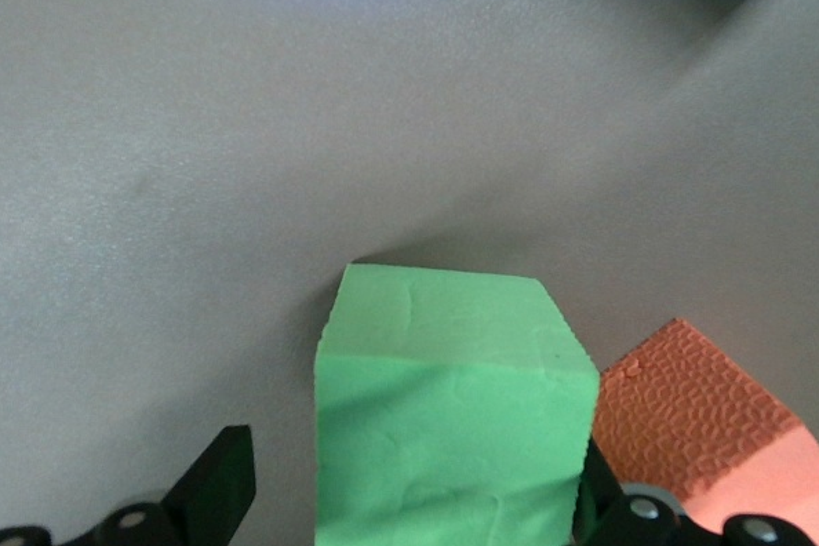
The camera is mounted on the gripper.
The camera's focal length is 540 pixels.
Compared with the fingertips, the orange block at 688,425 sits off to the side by 7.6 centimeters to the right.
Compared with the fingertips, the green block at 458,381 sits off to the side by 1.4 centimeters to the right.
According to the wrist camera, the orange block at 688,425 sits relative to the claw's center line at 1.3 centimeters up.
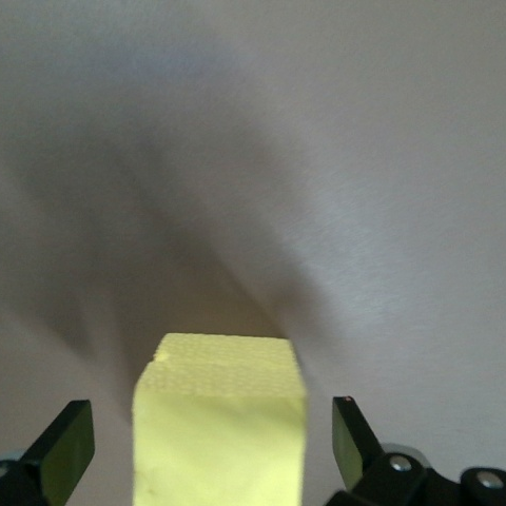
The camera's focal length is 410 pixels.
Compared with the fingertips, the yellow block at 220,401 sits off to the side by 0.4 centimeters to the right.
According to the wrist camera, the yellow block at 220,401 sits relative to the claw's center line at 1.5 centimeters up.
